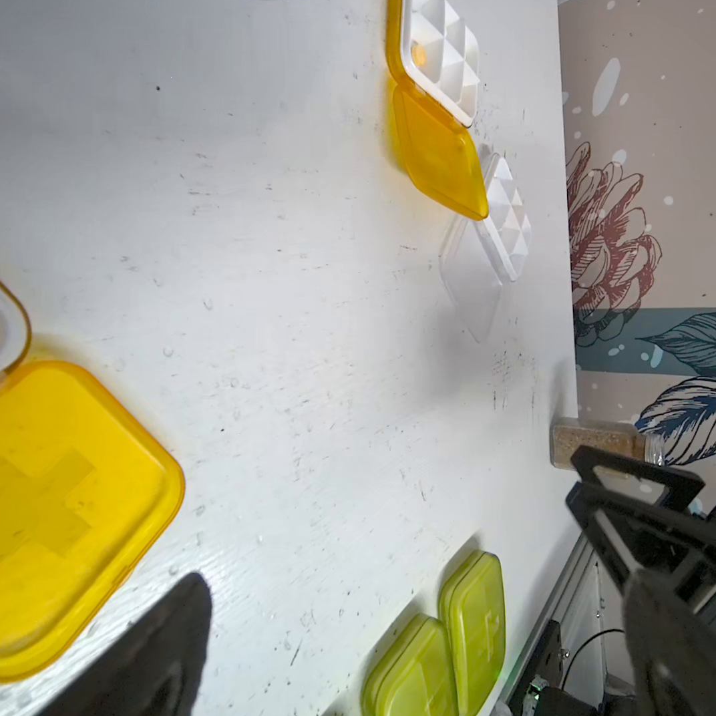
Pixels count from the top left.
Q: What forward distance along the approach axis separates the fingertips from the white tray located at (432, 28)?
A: 29.2 cm
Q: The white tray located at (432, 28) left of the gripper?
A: no
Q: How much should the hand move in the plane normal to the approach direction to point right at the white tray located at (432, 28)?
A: right by 1.3 cm and up by 12.4 cm
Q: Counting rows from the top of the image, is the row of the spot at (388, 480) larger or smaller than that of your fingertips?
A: smaller
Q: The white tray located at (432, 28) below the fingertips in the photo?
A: no
